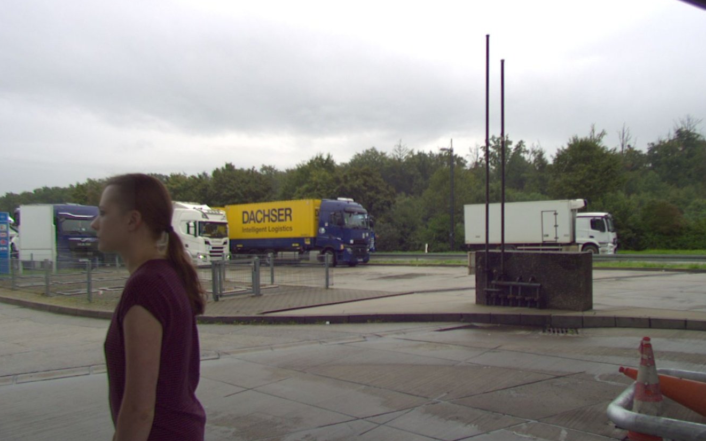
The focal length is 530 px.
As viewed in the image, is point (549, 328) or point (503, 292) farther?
point (503, 292)

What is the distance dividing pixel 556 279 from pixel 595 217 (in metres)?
27.4

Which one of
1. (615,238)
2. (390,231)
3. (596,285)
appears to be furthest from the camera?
(390,231)

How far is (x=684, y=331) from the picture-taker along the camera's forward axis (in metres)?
7.89

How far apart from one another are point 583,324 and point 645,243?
3645 cm

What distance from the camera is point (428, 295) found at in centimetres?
1296

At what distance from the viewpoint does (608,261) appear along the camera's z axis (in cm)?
2755

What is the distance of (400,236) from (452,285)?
35.3 metres

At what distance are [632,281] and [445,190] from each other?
1177 inches

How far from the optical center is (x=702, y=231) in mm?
38882

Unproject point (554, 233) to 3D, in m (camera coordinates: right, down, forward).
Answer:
(13.55, 0.84, 35.41)

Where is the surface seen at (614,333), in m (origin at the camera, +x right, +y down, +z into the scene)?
(4.00, 1.69, 7.96)

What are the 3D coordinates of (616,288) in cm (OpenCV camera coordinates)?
(790, 198, 1566)

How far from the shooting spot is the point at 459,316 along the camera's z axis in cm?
936

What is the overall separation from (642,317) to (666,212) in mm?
36352

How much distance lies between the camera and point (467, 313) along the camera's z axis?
9.51 m

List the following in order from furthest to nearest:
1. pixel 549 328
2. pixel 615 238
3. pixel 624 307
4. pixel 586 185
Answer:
pixel 586 185 → pixel 615 238 → pixel 624 307 → pixel 549 328

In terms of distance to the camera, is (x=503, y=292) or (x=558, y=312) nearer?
(x=558, y=312)

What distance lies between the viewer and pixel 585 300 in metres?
9.33

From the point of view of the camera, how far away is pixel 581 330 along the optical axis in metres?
8.57

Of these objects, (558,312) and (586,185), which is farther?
(586,185)

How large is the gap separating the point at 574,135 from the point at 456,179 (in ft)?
34.9

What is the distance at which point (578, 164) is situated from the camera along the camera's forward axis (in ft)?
144
